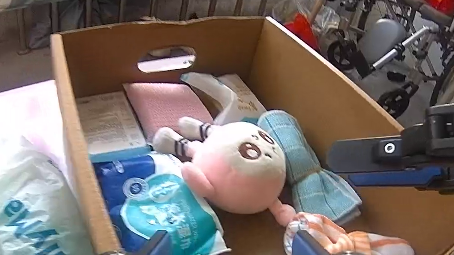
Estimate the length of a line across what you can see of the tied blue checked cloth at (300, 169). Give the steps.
Actual size ~ 14.9 cm
Edge pixels: (258, 119), (345, 224)
Size in pixels = sqrt((345 - 258)**2 + (224 - 119)**2) = 136 px
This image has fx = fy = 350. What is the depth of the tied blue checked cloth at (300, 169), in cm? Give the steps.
Depth = focal length * actual size / size in pixels = 350 * 14.9 / 136 = 38.3 cm
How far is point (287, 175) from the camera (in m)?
0.359
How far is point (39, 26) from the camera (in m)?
1.214
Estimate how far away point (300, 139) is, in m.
0.371
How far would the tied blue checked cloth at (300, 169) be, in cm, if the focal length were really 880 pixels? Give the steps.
Depth = focal length * actual size / size in pixels = 880 * 14.9 / 136 = 96.4 cm
